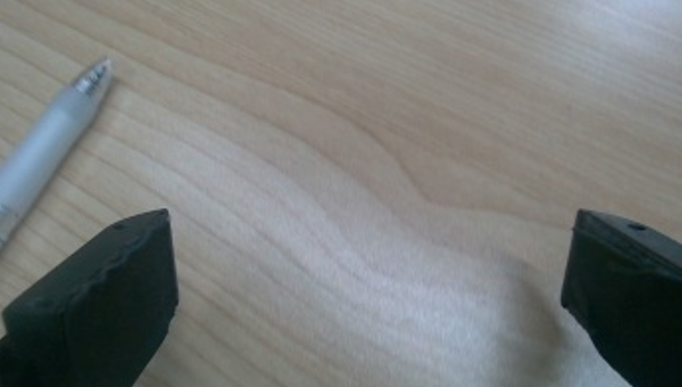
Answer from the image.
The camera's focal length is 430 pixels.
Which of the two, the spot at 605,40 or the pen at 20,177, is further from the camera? the spot at 605,40
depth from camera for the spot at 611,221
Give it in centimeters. 8.0 cm
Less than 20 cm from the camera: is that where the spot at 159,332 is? yes
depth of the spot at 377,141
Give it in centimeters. 12.8 cm
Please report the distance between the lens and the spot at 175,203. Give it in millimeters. 120 mm
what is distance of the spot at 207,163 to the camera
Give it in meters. 0.126 m
